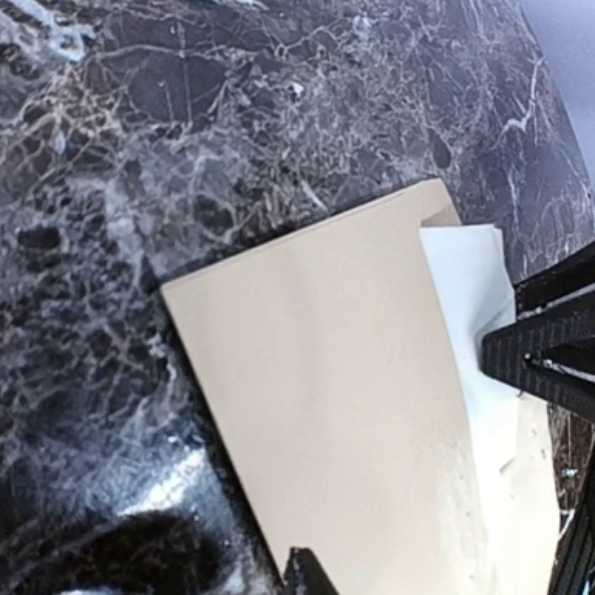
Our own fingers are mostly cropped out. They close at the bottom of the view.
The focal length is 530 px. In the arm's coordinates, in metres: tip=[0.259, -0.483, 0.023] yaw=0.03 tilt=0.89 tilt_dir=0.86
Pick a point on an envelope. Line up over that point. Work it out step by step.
Envelope: pixel (314, 334)
Where the gripper would land: (243, 572)
Error right in the image ≈ 0.028 m
Error up in the image ≈ 0.048 m
Image right, in the arm's axes = (cos(yaw), sin(yaw)) = (cos(0.03), sin(0.03)) = (1.000, 0.030)
Image up, in the arm's axes = (-sin(yaw), cos(yaw)) = (-0.030, 1.000)
Move = error right * image right + error up * image up = 0.028 * (1.000, 0.030) + 0.048 * (-0.030, 1.000) = (0.027, 0.049) m
Target = tip + move = (0.259, -0.483) + (0.027, 0.049) = (0.286, -0.434) m
Length of the move = sqrt(0.027^2 + 0.049^2) = 0.056 m
Lined up to begin with (within 0.02 m)? 0.056 >= 0.02, so no
